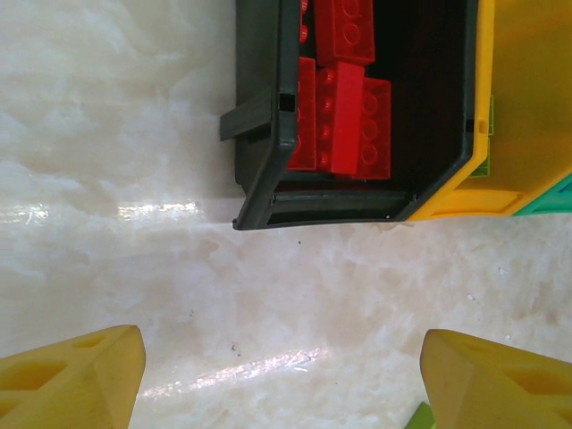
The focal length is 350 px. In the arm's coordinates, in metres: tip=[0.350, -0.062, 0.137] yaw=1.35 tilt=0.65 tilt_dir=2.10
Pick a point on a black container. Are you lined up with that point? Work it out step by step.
Black container: pixel (425, 39)
Where the gripper would land if it went straight down: (178, 270)
Error right in the image ~ 0.130 m
Error up in the image ~ 0.136 m
Image right, in the arm's axes = (cos(yaw), sin(yaw)) = (cos(1.35), sin(1.35)) = (0.219, 0.976)
Image up, in the arm's axes = (-sin(yaw), cos(yaw)) = (-0.976, 0.219)
Move = error right * image right + error up * image up = 0.130 * (0.219, 0.976) + 0.136 * (-0.976, 0.219) = (-0.104, 0.157) m
Target = tip + move = (0.350, -0.062) + (-0.104, 0.157) = (0.246, 0.095) m
Distance to move = sqrt((-0.104)**2 + 0.157**2) = 0.188 m
Lined up (within 0.02 m)? 0.188 >= 0.02, so no
